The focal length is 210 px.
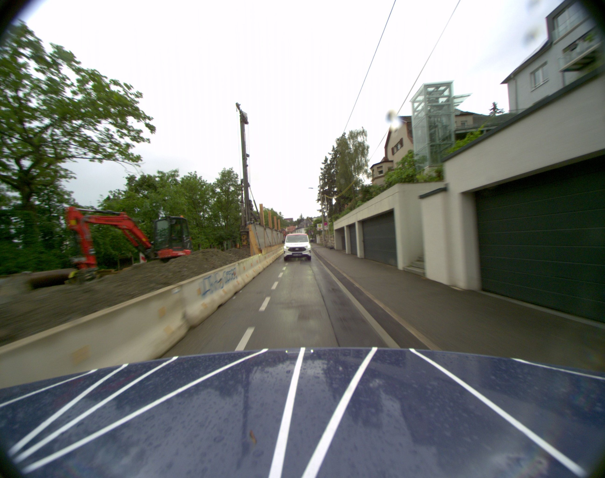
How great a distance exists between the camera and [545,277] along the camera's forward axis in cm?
346

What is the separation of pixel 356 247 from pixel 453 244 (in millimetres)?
10060

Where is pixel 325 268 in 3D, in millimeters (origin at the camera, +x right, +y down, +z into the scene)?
(1130, 1439, 11130)

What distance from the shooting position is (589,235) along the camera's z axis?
114 inches

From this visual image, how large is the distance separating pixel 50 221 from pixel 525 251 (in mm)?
21646

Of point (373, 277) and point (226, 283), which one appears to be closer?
point (226, 283)

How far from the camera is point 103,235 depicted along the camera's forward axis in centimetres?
1294

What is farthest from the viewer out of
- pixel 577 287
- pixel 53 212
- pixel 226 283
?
pixel 53 212

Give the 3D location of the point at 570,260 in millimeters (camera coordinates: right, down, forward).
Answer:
(3959, 288, 3154)

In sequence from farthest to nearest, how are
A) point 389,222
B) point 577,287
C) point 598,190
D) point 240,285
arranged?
point 389,222, point 240,285, point 577,287, point 598,190

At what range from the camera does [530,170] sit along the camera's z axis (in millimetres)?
3292

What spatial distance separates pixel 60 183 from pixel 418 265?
1826cm

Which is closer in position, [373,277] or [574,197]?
[574,197]

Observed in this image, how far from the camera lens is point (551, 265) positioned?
10.9ft

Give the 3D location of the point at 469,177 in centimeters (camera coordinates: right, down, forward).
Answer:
(350, -133, 448)

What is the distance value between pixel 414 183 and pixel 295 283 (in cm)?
1826

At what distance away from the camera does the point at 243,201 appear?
32.9 m

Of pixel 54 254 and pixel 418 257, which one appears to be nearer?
pixel 418 257

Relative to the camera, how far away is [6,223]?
1088cm

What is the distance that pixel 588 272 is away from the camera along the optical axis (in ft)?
9.59

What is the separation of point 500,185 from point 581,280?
70.0 inches

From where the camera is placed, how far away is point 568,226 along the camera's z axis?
3.13 m

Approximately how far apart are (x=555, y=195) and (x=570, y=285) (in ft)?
4.42
